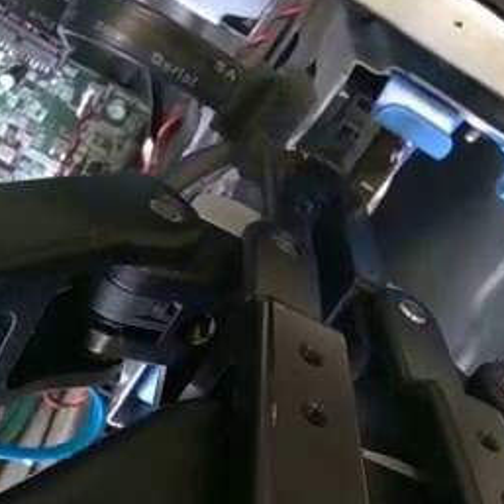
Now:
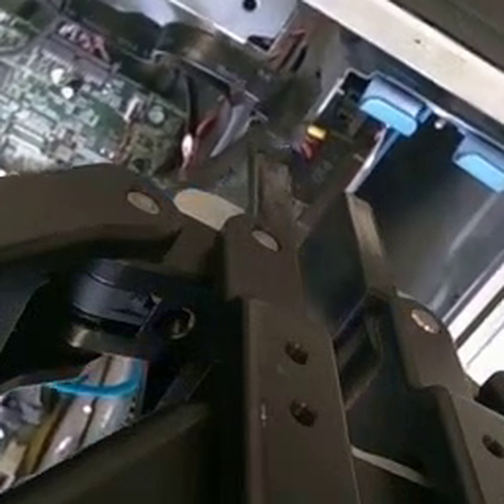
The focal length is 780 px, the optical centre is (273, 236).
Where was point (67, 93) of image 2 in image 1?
[7, 81]
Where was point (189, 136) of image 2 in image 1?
[150, 138]
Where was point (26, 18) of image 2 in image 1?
out of view
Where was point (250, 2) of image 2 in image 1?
out of view
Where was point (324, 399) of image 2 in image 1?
on the gripper
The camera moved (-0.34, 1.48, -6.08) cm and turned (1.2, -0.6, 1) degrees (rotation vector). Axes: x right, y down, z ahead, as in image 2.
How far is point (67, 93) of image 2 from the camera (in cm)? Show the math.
In image 1: (7, 81)
Lens distortion: small
Corrected for the turn = (7, 81) rotated by (-1.2, 0.6, -1) degrees = (15, 103)
Disparity in x = 15 − 67 = -52 px
Pixels from centre = 15 − 273 = -258 px
Depth = (focal length × move right − pixels from centre × move ahead) ÷ disparity = (780 × (-0.34) − (-258) × (-6.08)) ÷ (-52) = (-265.2 − 1568.64) ÷ (-52) = -1833.84 ÷ (-52) = 35.3 cm
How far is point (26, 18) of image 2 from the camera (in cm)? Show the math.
In image 1: out of view, so can't triangulate
Estimated depth ≈ 34.3 cm
